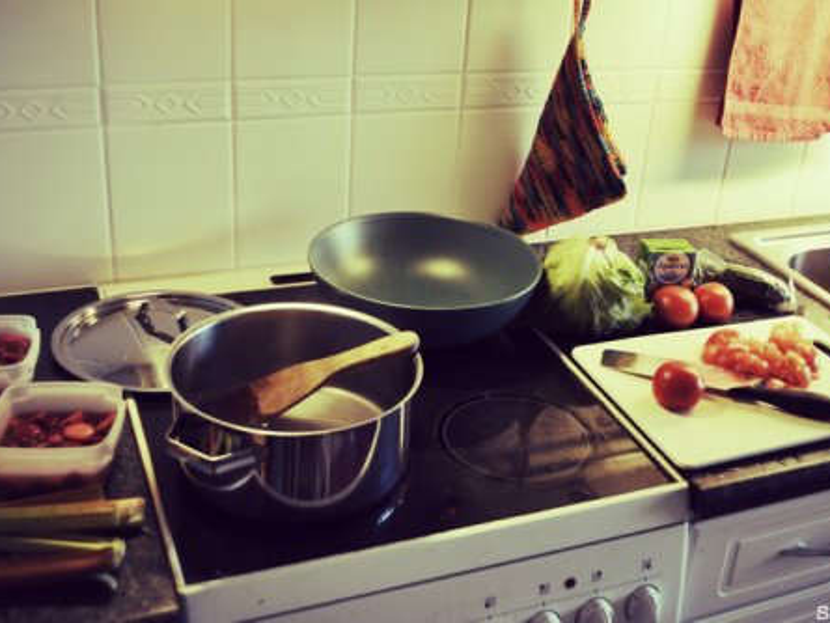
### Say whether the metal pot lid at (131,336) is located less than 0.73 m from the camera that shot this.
no

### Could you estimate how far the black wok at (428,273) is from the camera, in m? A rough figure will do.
Maybe 1.9 m.

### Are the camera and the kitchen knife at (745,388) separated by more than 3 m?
no

